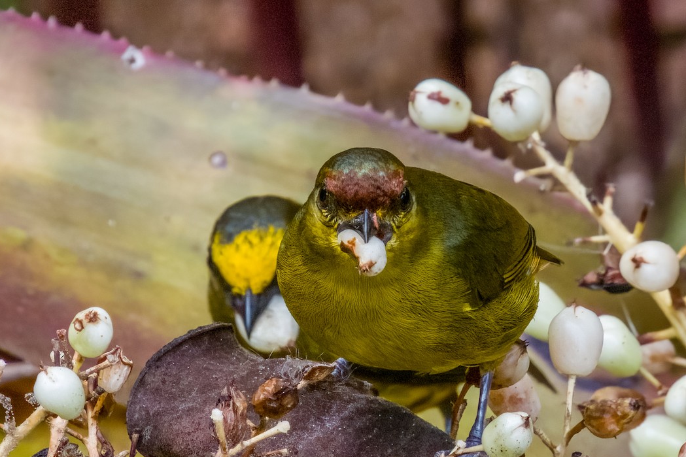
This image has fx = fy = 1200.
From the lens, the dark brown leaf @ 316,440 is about 7 inches away.
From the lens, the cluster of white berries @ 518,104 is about 8 inches away.
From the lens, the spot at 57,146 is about 10 inches away.
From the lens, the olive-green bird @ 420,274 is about 8 inches away.
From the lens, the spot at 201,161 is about 10 inches away.
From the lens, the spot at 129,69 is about 10 inches away.
